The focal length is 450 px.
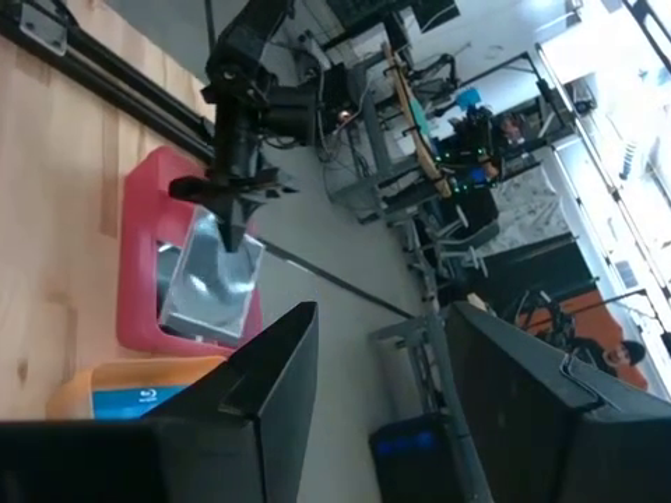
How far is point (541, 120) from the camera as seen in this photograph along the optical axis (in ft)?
13.727

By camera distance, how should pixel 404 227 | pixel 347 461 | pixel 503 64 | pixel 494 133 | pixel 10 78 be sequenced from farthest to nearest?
1. pixel 404 227
2. pixel 503 64
3. pixel 494 133
4. pixel 347 461
5. pixel 10 78

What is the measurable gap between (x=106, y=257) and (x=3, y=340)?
0.146m

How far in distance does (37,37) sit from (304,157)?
9.904ft

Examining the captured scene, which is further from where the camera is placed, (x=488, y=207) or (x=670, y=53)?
(x=488, y=207)

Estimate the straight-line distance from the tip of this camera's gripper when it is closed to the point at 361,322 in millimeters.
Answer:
3297

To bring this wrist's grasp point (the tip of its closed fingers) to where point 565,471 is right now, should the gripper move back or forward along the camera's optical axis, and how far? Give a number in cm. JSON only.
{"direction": "back", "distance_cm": 4.7}

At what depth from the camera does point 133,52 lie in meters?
0.694

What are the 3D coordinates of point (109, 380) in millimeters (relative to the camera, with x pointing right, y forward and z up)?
(-207, 422, -118)

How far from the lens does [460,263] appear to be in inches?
187.95

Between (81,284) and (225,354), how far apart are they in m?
0.188

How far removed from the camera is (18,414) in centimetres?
38.8

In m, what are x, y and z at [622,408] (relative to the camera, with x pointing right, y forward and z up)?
(0.038, 0.059, -0.021)

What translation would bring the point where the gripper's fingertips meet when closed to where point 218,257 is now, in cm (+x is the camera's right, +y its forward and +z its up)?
(-16.1, 47.3, 1.0)

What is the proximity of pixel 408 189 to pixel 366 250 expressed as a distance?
0.646 m

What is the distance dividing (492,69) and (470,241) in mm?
1656

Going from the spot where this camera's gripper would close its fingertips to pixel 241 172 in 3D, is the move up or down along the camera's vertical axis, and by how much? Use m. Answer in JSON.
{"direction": "up", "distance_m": 0.116}

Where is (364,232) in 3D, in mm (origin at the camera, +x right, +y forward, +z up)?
(263, 4122, 172)

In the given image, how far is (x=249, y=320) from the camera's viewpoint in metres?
0.630

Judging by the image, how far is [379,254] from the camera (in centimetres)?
429.8

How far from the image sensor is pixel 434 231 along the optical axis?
15.642 feet

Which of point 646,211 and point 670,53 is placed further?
point 646,211

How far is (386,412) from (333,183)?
1841mm

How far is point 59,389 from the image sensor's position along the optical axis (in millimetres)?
415

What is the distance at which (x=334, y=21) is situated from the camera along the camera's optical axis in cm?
469.3

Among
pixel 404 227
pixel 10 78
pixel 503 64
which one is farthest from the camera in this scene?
pixel 404 227

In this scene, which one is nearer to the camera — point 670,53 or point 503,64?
point 670,53
